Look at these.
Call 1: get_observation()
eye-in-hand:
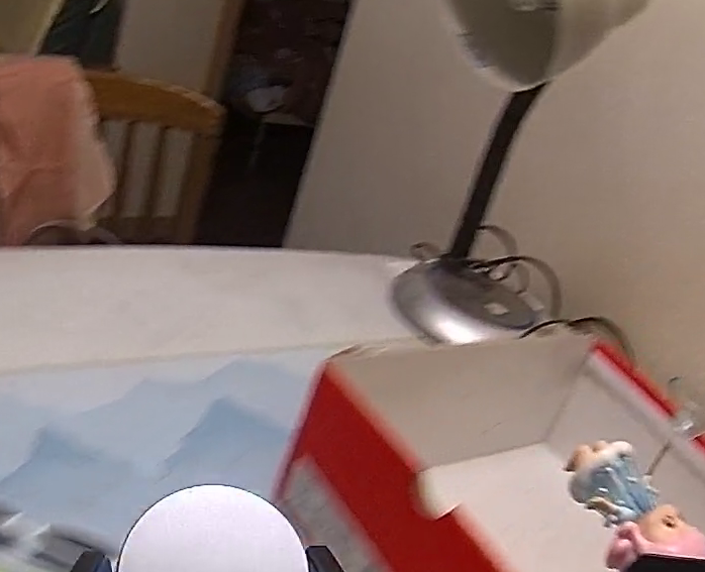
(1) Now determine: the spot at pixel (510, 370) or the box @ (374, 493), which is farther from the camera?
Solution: the spot at pixel (510, 370)
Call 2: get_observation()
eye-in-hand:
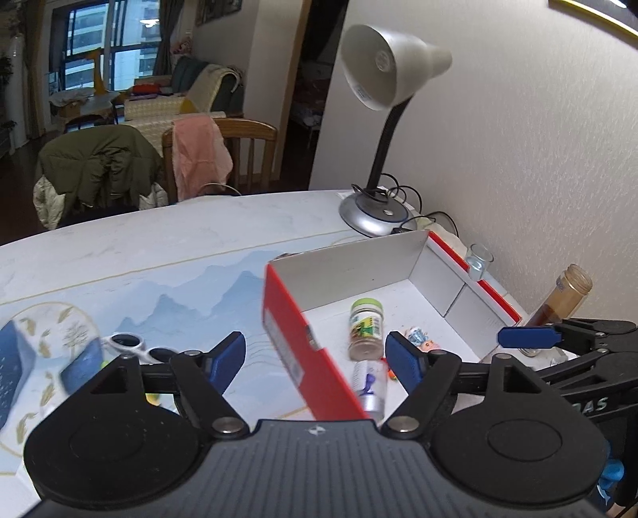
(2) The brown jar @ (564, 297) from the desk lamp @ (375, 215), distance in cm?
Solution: 41.0 centimeters
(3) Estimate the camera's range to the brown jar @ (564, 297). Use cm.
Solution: 35.2 centimeters
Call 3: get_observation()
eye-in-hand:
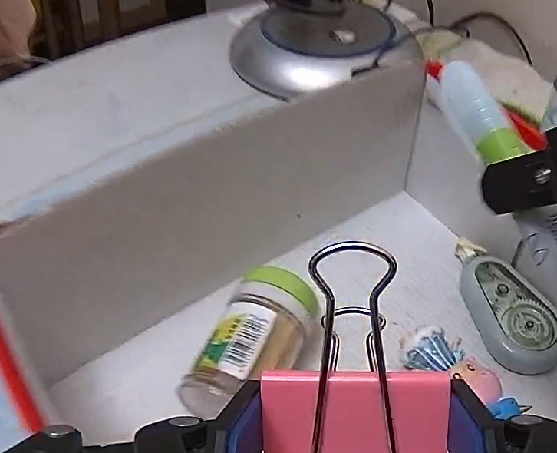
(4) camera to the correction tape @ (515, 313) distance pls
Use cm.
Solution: 31.2 centimeters
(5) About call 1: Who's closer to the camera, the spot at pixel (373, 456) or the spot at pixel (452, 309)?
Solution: the spot at pixel (373, 456)
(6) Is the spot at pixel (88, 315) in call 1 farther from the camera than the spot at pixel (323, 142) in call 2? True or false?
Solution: false
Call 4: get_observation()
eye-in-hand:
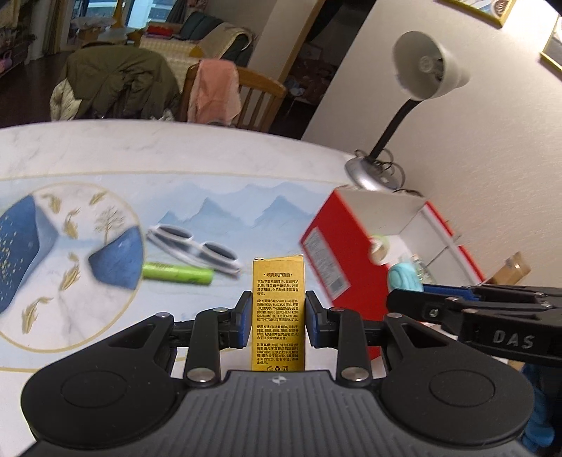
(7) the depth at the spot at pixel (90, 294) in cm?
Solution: 22.3 centimeters
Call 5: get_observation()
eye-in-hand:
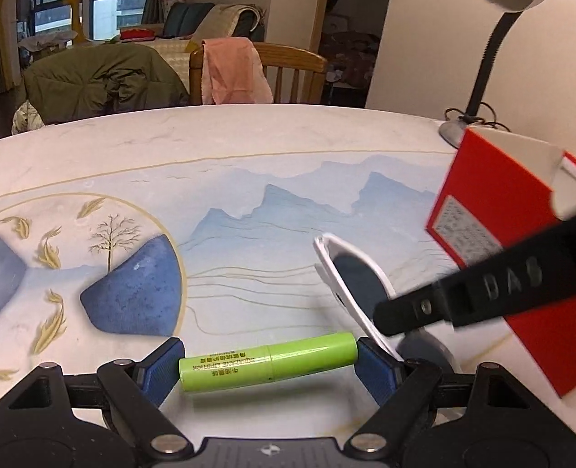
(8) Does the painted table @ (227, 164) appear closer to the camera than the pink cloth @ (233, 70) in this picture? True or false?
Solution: true
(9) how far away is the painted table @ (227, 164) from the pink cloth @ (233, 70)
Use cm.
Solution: 74.7 centimeters
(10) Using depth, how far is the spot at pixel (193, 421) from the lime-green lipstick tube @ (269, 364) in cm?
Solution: 5.7 centimeters
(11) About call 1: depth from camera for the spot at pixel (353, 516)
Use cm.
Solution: 40.4 centimeters
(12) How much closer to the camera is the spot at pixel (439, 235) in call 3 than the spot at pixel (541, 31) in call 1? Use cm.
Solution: 19.5 centimeters
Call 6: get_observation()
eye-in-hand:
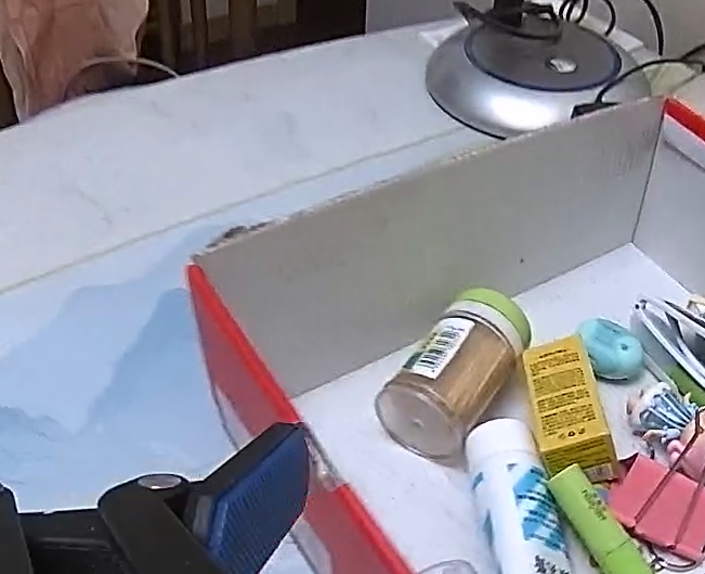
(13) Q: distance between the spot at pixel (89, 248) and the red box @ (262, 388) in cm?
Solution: 26.1 centimeters
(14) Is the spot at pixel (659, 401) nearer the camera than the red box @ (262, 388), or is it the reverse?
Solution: the red box @ (262, 388)
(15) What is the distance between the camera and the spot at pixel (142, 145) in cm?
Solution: 57.7 centimeters
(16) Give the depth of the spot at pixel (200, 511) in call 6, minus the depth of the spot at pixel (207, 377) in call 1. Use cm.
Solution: -45.4 centimeters
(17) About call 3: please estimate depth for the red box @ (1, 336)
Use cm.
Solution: 20.0 centimeters
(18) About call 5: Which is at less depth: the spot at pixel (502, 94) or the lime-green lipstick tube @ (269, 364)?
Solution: the lime-green lipstick tube @ (269, 364)
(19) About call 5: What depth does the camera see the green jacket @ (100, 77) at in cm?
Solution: 89.7 centimeters
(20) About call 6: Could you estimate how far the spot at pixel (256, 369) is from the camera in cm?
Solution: 28.6 centimeters
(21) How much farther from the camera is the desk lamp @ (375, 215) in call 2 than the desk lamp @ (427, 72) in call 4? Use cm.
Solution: 24.0 centimeters
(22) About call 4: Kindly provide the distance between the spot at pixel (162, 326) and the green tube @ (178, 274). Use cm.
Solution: 20.0 centimeters
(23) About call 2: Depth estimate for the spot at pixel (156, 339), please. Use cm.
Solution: 34.1 centimeters
